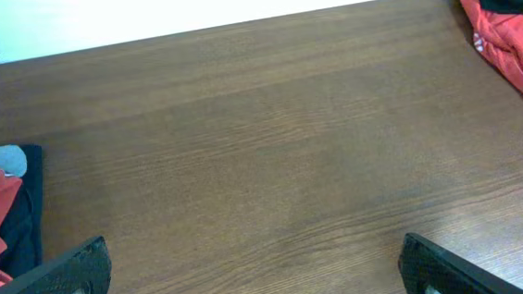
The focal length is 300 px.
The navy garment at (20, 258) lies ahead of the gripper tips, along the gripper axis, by 17.4 centimeters.
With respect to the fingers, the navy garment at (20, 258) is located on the left.
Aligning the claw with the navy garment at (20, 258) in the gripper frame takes 26.7 centimeters to the left and 19.1 centimeters down.
